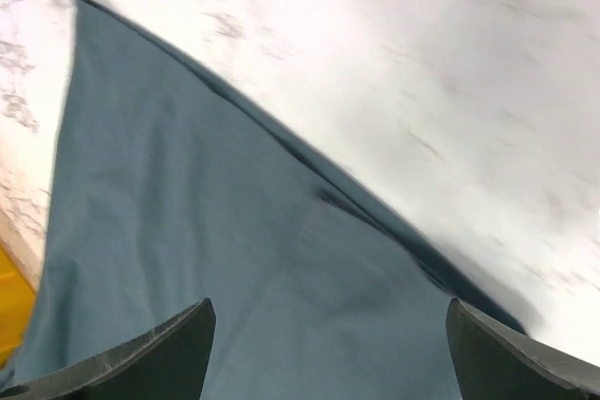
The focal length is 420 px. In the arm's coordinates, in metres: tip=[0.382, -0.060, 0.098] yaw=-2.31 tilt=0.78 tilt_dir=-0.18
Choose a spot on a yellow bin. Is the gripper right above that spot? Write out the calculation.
Yellow bin: pixel (15, 293)
Spot straight below the gripper: (403, 261)
Offset right in the picture: about -0.373 m
Offset up in the picture: about -0.067 m
Picture right, in the arm's axes = (cos(yaw), sin(yaw)) = (cos(-2.31), sin(-2.31)) = (-0.674, -0.739)
Picture up, in the arm's axes = (-sin(yaw), cos(yaw)) = (0.739, -0.674)
Move = offset right * picture right + offset up * picture up = -0.373 * (-0.674, -0.739) + (-0.067) * (0.739, -0.674) = (0.202, 0.321) m
Target = tip + move = (0.382, -0.060) + (0.202, 0.321) = (0.584, 0.261) m
Length of the move = sqrt(0.202^2 + 0.321^2) = 0.379 m
Lined up (within 0.02 m)? 0.379 >= 0.02, so no
